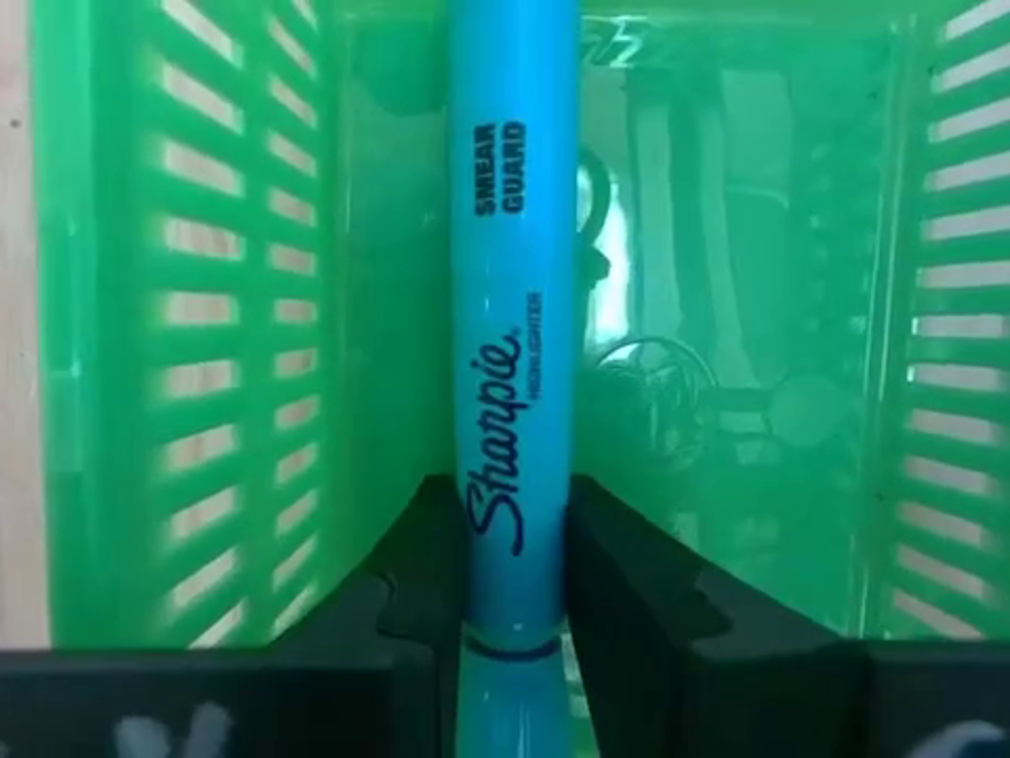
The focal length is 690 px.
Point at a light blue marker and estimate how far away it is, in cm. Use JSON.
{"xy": [518, 316], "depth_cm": 8.5}
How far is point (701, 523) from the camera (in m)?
0.108
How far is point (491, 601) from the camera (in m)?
0.089
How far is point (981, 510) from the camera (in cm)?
9.9
